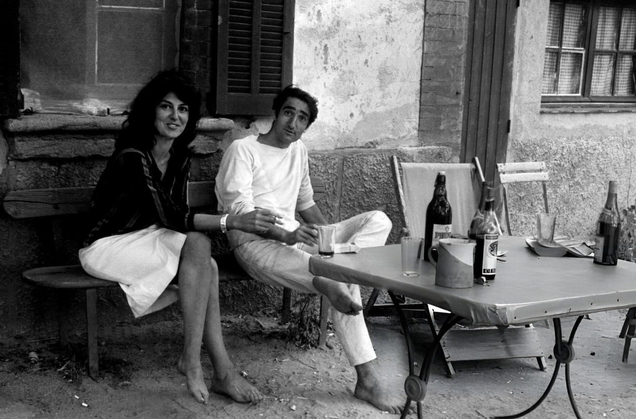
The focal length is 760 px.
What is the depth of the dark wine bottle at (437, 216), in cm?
301.6
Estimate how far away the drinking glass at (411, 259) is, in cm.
276.4
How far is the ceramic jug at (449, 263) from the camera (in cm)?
256.1
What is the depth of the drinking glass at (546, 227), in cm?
329.3
